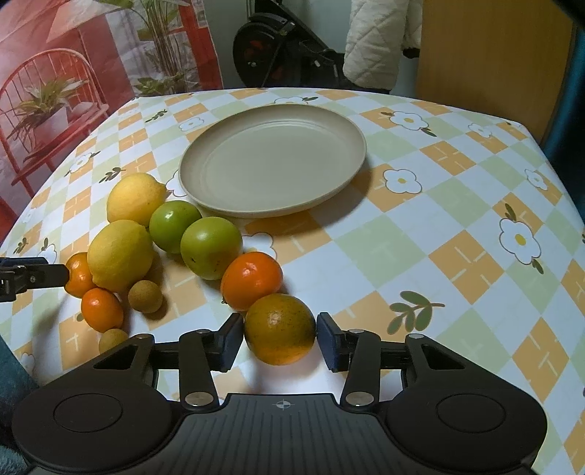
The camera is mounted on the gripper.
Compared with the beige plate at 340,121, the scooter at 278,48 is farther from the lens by 65.1 centimetres.
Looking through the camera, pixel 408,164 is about 26.4 centimetres away.
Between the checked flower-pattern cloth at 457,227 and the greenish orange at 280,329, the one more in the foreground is the greenish orange.
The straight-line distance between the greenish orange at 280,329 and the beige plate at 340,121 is 25.5 centimetres.
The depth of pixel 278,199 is 24.8 centimetres.
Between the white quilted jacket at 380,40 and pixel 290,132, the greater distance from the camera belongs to the white quilted jacket at 380,40.
